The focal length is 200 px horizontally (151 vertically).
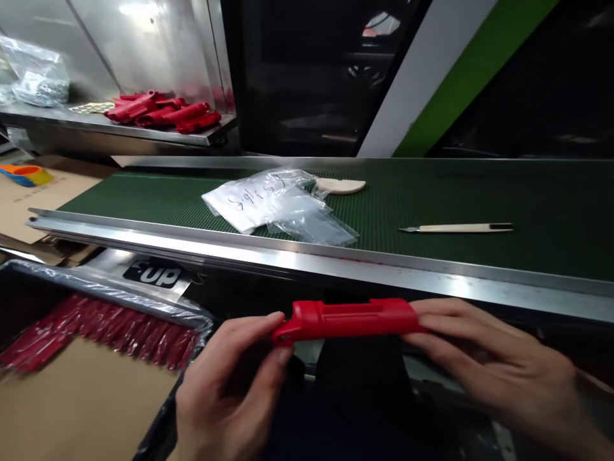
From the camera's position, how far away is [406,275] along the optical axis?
30.8 centimetres

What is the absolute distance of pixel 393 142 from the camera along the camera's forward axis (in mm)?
525

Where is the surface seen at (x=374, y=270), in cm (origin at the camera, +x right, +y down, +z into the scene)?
(9.3, 7.5, 31.1)

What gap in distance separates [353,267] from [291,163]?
37.2cm

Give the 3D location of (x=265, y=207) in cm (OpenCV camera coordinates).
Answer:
(-8.2, -6.0, 39.5)

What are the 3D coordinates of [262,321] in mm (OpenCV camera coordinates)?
(-33, 89, 145)

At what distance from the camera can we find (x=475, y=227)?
0.372 metres

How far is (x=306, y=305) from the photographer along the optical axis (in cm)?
15.7

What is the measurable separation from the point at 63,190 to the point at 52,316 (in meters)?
0.532

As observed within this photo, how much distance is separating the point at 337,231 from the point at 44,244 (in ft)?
2.674

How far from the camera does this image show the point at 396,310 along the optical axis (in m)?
0.169

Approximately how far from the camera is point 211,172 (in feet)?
1.802

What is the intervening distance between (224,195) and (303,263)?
0.870 ft

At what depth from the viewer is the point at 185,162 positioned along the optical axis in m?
0.570

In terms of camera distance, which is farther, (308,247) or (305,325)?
(308,247)

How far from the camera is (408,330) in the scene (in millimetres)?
169

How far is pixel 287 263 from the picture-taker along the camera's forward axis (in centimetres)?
31.5

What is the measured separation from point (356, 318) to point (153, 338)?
1.808ft

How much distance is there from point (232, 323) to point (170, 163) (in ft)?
2.214
